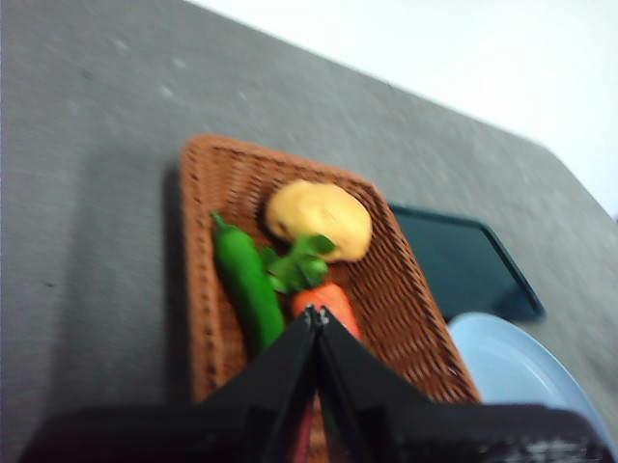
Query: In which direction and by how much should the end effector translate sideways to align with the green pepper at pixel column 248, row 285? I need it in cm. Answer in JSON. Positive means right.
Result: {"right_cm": -4.6}
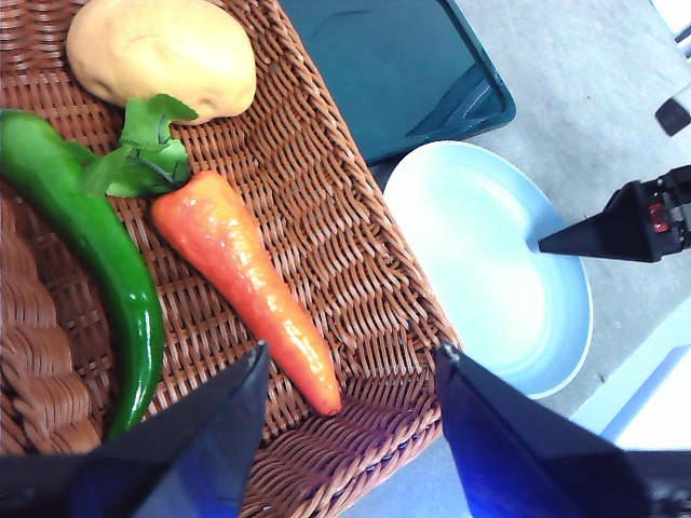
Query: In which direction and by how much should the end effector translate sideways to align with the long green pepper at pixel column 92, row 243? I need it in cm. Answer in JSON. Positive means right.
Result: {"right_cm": -11.5}
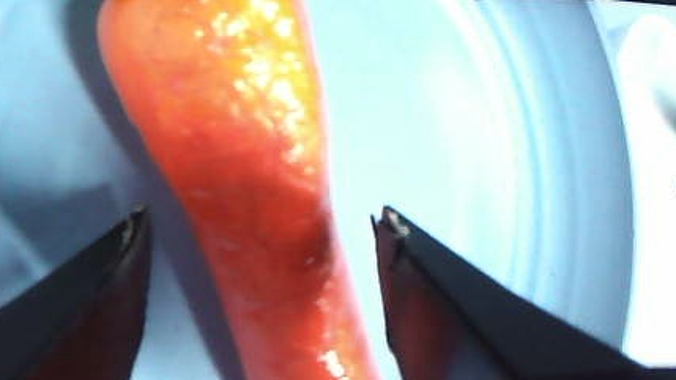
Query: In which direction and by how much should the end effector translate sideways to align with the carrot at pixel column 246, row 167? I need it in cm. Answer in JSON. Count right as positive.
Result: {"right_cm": -0.4}
